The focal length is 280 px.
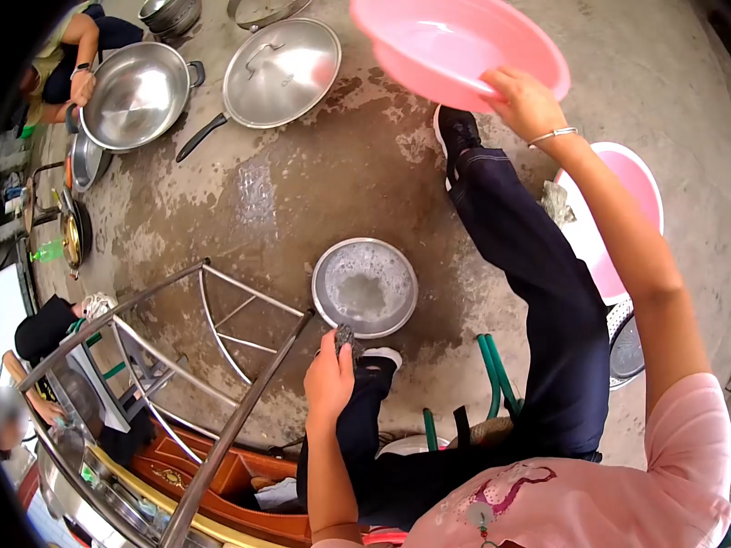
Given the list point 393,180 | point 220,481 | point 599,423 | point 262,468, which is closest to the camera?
point 599,423

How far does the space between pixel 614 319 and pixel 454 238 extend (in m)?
0.502

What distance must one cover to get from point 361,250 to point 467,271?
10.56 inches

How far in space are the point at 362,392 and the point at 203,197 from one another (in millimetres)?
701

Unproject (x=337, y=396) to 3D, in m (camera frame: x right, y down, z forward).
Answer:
(-0.041, 0.166, 0.358)

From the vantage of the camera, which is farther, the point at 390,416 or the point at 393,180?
the point at 390,416

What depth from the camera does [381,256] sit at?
663mm

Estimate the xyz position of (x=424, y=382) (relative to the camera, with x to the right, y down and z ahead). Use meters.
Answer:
(0.174, 0.329, 0.801)

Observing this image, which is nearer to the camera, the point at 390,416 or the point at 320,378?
the point at 320,378

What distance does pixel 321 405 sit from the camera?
0.352 metres

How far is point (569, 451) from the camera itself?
0.979ft

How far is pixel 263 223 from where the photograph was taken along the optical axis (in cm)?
72.4

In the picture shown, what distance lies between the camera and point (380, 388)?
25.09 inches

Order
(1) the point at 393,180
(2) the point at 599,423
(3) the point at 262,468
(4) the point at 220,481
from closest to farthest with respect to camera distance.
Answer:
1. (2) the point at 599,423
2. (1) the point at 393,180
3. (4) the point at 220,481
4. (3) the point at 262,468

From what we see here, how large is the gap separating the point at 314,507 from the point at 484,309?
61.6 cm

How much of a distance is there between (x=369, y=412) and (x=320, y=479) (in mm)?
240

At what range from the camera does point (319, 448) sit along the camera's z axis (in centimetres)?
33.3

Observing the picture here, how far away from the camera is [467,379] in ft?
2.549

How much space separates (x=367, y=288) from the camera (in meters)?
0.699

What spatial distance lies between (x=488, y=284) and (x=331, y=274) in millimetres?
402

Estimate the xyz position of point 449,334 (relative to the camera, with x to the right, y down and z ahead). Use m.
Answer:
(0.228, 0.165, 0.734)

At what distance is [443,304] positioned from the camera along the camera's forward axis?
0.708 meters
